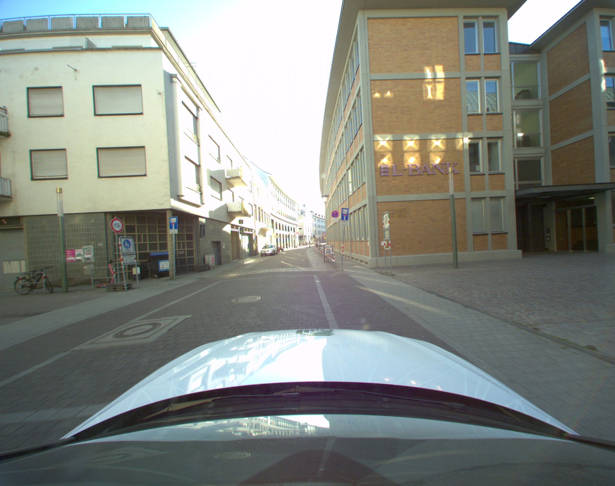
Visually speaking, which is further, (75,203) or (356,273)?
(75,203)

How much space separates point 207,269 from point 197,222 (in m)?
3.11

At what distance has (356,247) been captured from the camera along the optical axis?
15.5 m

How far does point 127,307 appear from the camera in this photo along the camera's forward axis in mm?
6567

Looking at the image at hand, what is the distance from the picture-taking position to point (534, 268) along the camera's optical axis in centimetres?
880

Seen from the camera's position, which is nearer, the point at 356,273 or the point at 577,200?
the point at 356,273

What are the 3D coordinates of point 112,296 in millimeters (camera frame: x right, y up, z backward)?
(-7248, -1971, -8360)

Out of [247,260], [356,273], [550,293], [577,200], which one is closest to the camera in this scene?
[550,293]

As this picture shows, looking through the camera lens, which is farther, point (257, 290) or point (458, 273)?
point (458, 273)

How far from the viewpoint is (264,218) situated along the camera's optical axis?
40.1 metres

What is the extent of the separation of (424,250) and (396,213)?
2.49m

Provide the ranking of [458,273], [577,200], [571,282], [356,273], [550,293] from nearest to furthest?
1. [550,293]
2. [571,282]
3. [458,273]
4. [356,273]
5. [577,200]

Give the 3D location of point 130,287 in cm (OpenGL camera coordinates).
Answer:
(-751, -186, -955)

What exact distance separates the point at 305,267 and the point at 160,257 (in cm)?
798

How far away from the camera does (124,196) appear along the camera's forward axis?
38.4 ft

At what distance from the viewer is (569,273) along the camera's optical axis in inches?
297

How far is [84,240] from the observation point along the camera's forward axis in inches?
462

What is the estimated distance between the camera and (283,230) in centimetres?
6483

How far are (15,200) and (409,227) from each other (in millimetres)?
20173

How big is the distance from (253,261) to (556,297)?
1892 centimetres

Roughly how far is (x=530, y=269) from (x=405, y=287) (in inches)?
222

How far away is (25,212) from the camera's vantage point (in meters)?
11.6

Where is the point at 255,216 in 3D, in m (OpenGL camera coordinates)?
(-8.25, 3.69, -33.54)
